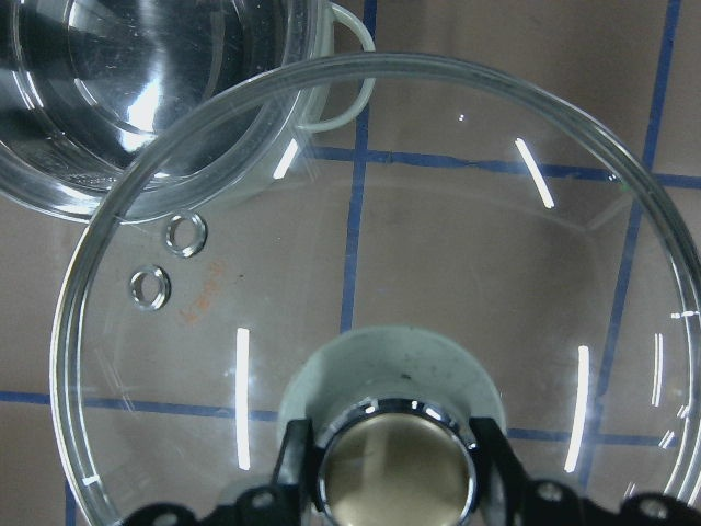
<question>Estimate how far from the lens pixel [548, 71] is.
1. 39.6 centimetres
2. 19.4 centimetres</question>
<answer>1.</answer>
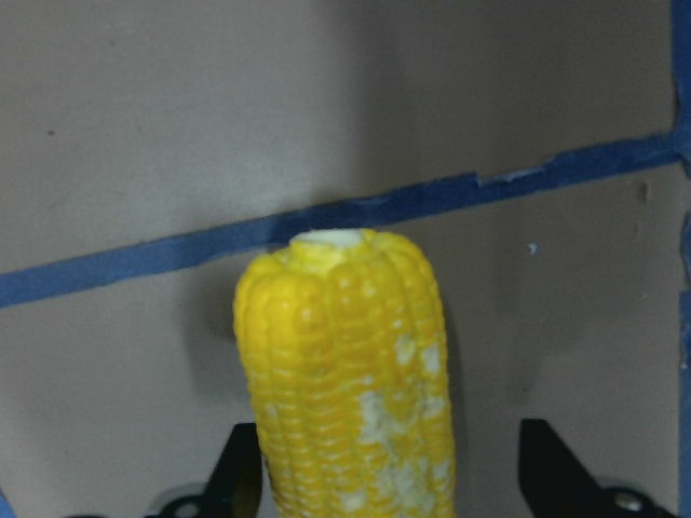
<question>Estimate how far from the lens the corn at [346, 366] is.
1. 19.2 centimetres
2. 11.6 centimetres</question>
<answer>2.</answer>
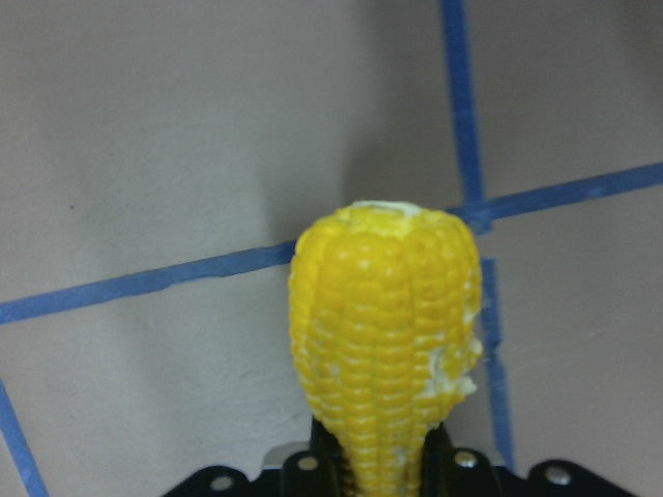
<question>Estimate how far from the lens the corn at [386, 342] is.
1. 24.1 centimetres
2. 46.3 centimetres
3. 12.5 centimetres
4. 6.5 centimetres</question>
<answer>3.</answer>
